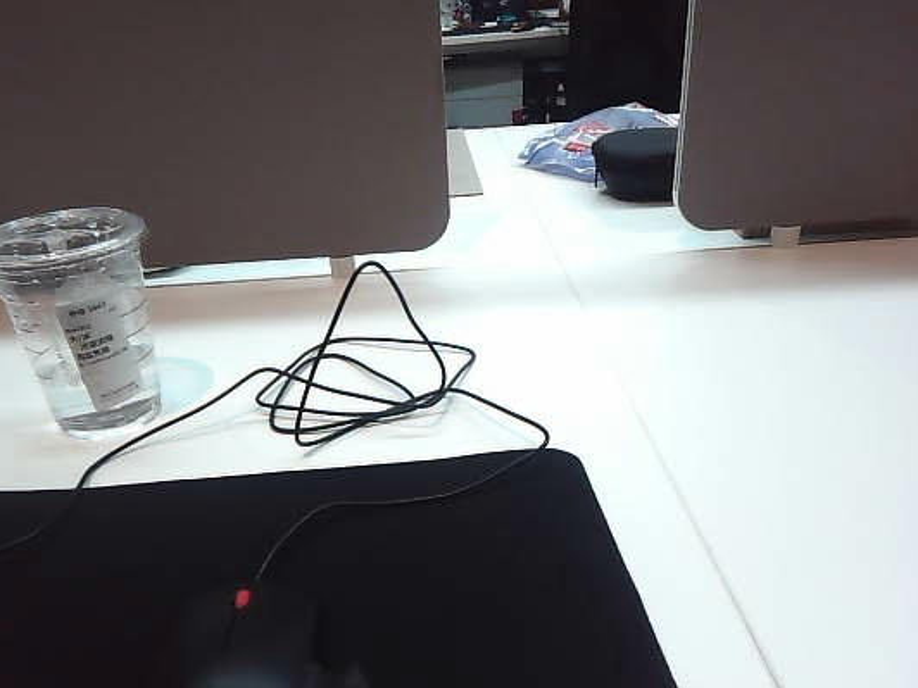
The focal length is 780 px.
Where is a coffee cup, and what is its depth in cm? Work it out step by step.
Location: (73, 321)
Opposite edges: (51, 212), (95, 430)
Apparent size = √((95 − 51)² + (430 − 212)²) = 222 px
Real size ≈ 13.5 cm
Distance = focal length × real size / apparent size = 780 × 13.5 / 222 = 47.4 cm
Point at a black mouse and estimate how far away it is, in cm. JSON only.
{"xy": [237, 673], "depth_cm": 26.3}
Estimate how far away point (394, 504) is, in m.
0.395
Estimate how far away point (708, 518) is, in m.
0.374
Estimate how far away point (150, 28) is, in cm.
62.3
